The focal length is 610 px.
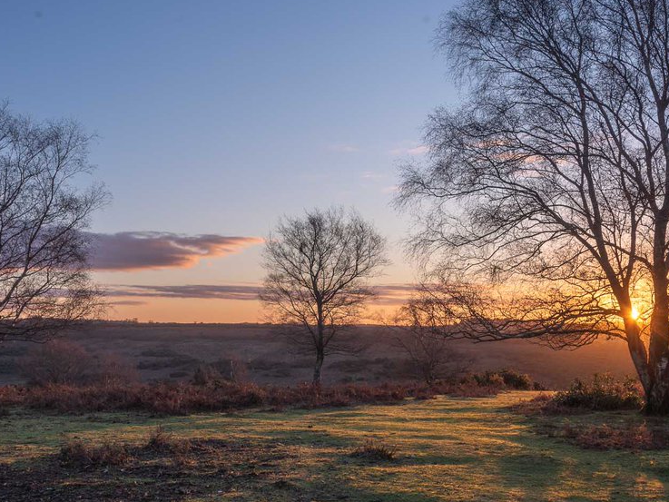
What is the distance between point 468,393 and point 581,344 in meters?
10.3

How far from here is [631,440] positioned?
11.6 meters

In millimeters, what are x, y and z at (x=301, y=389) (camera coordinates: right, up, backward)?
(-1330, -5817, -25659)

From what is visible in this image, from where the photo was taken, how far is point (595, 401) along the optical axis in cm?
1820

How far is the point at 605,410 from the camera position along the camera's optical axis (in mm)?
17562

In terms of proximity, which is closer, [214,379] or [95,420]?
[95,420]

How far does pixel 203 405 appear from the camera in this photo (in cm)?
2065

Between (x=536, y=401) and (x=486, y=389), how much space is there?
7.36 m

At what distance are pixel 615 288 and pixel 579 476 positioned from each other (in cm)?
763

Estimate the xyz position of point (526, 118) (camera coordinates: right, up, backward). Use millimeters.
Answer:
(5237, 3595, -16193)

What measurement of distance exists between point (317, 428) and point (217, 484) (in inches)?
253

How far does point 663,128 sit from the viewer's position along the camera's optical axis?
595 inches

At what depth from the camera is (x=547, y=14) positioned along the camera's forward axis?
15.9 meters

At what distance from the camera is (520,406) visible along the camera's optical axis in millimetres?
19226

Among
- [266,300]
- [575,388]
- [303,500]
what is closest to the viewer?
[303,500]

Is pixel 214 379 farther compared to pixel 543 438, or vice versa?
pixel 214 379

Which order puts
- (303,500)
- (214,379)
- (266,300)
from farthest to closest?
(266,300) → (214,379) → (303,500)

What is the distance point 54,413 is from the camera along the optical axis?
19.3 meters

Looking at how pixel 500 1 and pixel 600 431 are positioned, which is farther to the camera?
pixel 500 1

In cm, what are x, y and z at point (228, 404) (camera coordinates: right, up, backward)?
(-358, -522, -2100)

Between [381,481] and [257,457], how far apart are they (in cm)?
282

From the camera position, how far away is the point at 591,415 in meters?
16.7

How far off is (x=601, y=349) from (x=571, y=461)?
2926 inches
